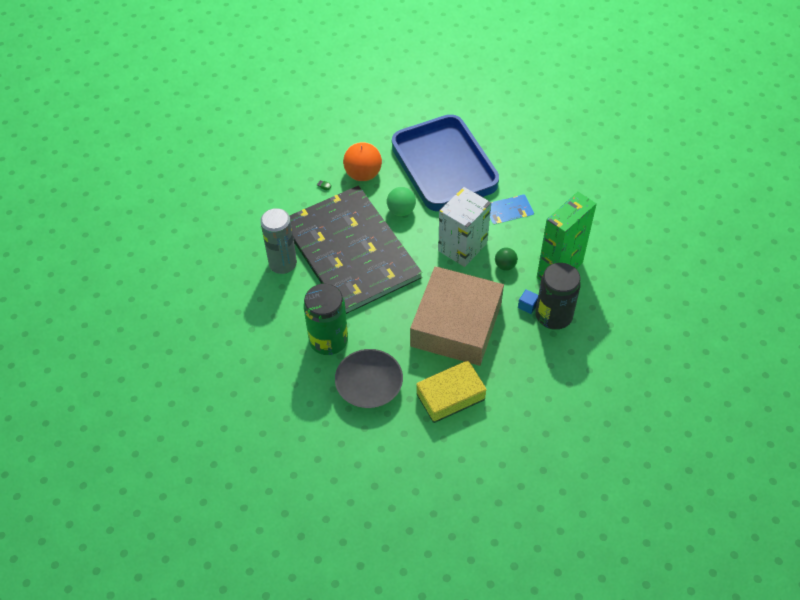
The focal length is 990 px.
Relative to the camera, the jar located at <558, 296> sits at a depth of 5.6 ft.
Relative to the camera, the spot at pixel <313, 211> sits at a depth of 6.3 ft.
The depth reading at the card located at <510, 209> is 6.4 ft.
